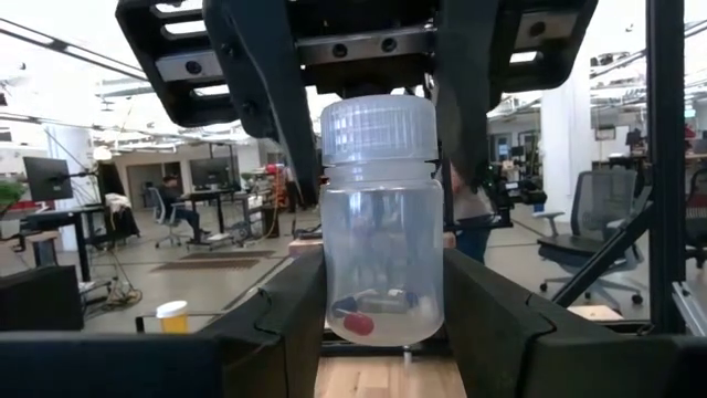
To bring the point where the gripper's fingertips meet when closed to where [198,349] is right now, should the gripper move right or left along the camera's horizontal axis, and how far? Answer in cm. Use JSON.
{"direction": "left", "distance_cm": 2.5}

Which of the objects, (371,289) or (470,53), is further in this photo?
(470,53)

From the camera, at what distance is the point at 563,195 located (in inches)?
148.59

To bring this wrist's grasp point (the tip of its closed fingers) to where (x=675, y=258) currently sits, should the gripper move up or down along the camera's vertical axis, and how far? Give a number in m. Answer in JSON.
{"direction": "down", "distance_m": 0.067}

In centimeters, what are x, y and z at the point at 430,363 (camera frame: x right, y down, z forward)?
(12.2, 26.5, 58.5)

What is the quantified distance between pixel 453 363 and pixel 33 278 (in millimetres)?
3282

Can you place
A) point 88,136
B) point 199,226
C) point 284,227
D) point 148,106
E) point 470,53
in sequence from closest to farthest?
point 470,53 < point 88,136 < point 148,106 < point 199,226 < point 284,227

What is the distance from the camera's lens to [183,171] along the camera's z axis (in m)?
5.105

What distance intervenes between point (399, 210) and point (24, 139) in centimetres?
557.5

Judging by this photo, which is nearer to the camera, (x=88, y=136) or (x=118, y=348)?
(x=118, y=348)

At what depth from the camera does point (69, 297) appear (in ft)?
9.412

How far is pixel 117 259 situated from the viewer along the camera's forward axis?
15.068 feet

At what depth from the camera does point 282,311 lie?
66mm

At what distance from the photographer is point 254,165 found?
5.455m

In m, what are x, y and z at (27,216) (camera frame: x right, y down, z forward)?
(-2.967, 0.129, 3.195)

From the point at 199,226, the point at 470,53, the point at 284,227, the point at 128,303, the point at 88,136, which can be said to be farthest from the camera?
the point at 284,227

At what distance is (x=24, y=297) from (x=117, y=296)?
1.118 metres

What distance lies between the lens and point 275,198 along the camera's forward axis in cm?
555.7

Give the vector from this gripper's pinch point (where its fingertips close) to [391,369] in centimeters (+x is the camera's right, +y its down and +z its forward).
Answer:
(4.8, 25.2, 46.7)

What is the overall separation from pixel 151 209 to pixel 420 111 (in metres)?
5.914

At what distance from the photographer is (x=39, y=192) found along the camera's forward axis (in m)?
3.343

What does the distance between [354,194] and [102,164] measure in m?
5.372

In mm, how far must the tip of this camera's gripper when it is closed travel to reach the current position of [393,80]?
70

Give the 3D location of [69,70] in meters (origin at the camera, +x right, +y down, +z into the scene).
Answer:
(-3.470, -1.592, 4.282)

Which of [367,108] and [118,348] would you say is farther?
[367,108]

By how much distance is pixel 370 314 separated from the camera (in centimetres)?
9.2
